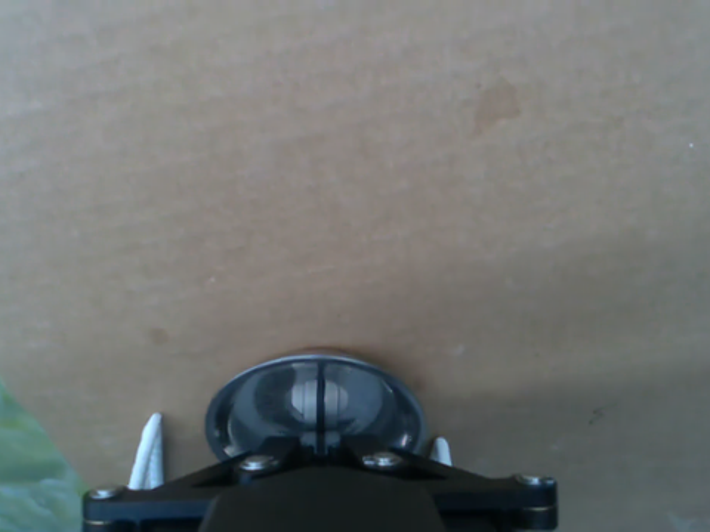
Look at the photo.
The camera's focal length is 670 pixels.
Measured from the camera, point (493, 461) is 27.5 cm away.
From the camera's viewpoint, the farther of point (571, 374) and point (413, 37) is point (571, 374).
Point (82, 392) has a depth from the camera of 24.4 cm.
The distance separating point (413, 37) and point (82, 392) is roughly 17.3 cm.
